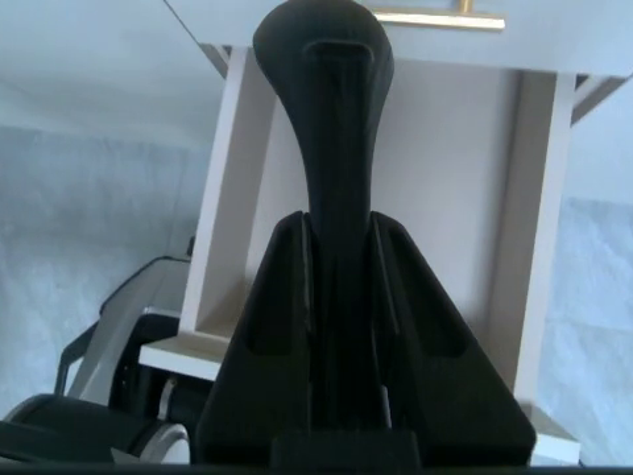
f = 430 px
camera-to-point column 128, row 223 distance (cm): 105.9
point column 617, row 424 range from camera (cm): 89.1
distance from camera to point column 238, row 227 (cm): 53.6
depth to point column 397, row 157 (cm): 57.1
point column 95, row 169 observed depth (cm): 107.1
camera depth of point column 598, row 128 (cm): 50.5
